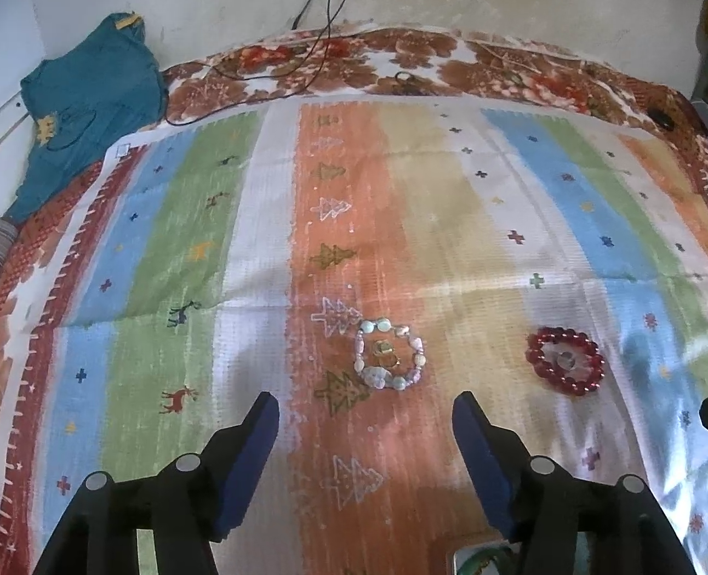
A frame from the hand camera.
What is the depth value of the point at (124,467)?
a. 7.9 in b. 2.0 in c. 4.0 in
a. 7.9 in
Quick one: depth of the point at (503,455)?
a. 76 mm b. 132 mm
a. 76 mm
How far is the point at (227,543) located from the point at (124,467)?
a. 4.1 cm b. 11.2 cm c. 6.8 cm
b. 11.2 cm
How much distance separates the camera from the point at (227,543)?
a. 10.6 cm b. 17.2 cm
b. 17.2 cm
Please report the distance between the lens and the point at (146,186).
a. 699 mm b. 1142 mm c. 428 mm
c. 428 mm
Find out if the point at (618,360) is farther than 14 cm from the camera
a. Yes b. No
a. Yes
